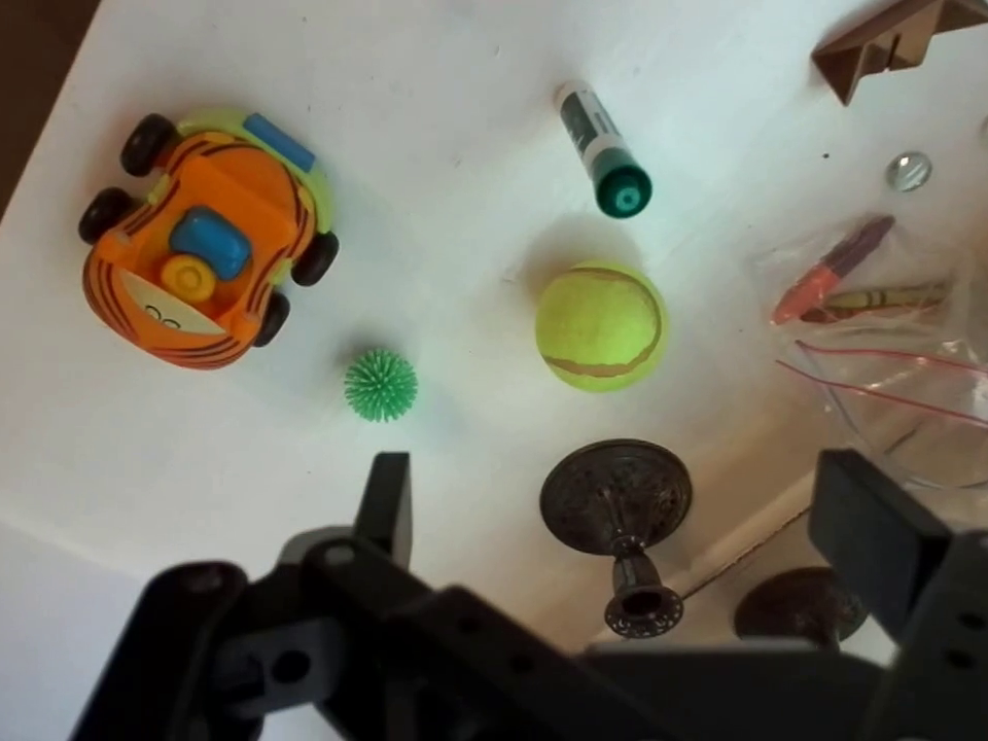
A gripper closing on the yellow-green ball at (601, 325) needs an opening of about 6cm.
The spiky green ball at (380, 385) is roughly 4cm across.
The z-distance from the camera to the dark candle holder is 44cm.
The camera is separated from the spiky green ball at (380, 385) by 39cm.
Between the yellow-green ball at (601, 325) and the green marker, the lens is nearest to the green marker.
distance from the spiky green ball at (380, 385) to the green marker at (601, 150) is roughly 18cm
